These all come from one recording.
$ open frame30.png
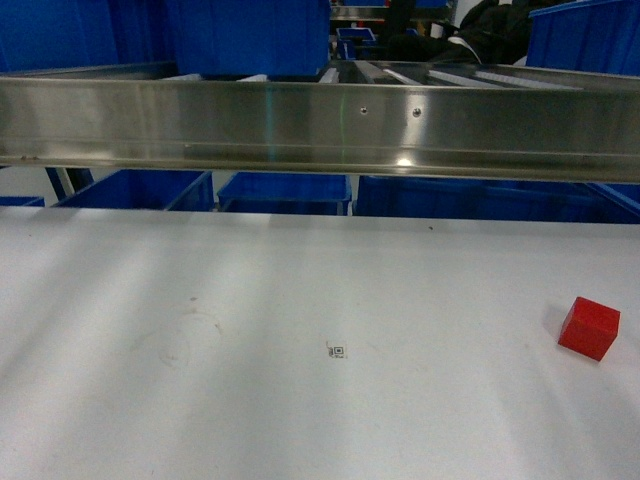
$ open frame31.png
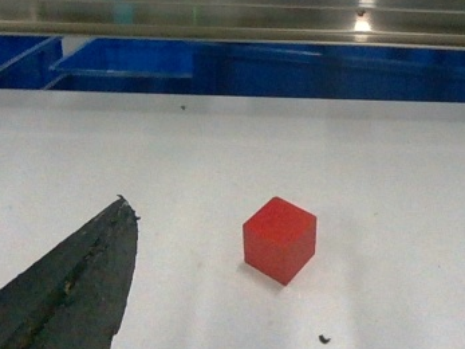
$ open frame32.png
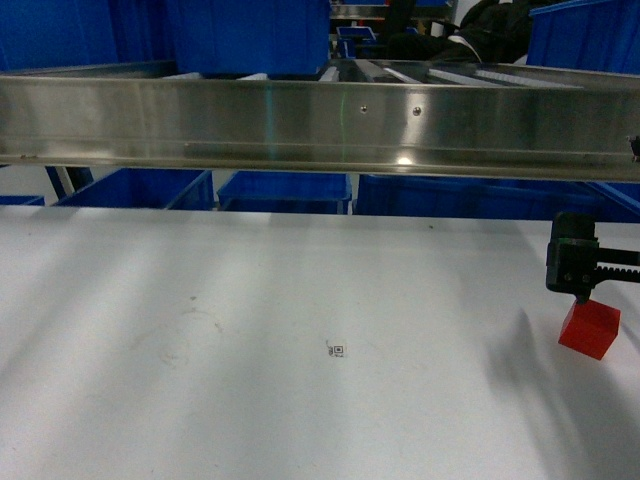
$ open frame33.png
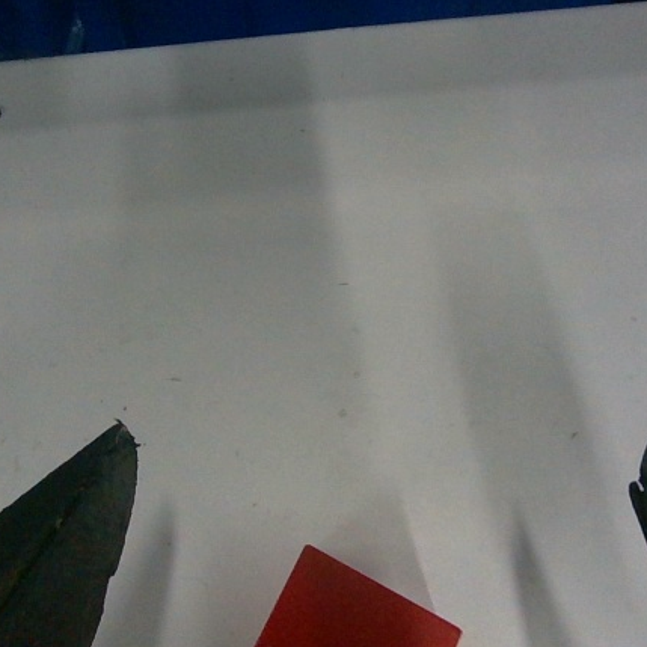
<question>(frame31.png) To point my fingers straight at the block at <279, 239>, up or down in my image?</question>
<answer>down</answer>
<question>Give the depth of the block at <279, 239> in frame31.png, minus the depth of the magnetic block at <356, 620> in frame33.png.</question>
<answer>22.3 centimetres</answer>
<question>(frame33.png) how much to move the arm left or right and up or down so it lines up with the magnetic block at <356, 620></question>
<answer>left: 0.5 centimetres and down: 3.4 centimetres</answer>
